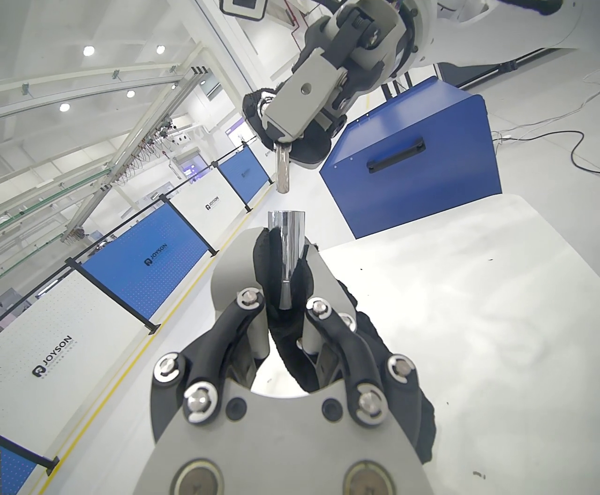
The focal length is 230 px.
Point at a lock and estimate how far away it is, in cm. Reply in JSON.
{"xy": [284, 239], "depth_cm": 11.7}
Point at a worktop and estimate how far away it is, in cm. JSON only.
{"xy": [469, 304], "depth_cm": 34.8}
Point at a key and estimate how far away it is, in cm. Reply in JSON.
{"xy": [282, 171], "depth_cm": 12.7}
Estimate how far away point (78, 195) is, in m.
4.772
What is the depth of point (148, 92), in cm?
475.3
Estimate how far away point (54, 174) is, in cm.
439.4
